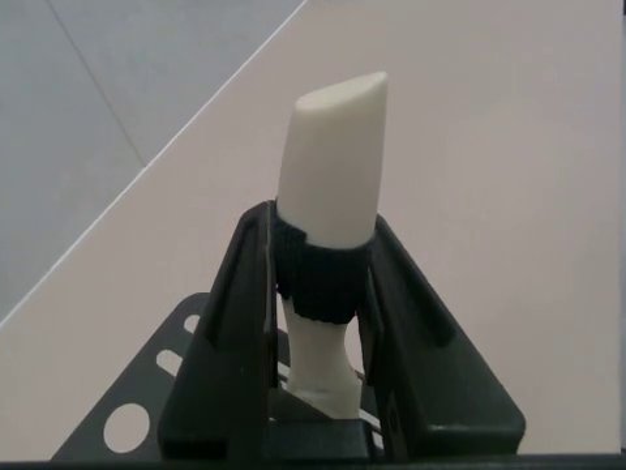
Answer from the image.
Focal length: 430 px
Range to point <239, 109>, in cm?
around 73.2 centimeters
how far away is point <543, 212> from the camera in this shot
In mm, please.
around 466 millimeters
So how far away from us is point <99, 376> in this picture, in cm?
around 40.4 centimeters
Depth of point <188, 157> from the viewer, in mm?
around 651 millimeters
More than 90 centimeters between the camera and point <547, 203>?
no
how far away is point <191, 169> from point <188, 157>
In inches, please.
around 1.4 inches
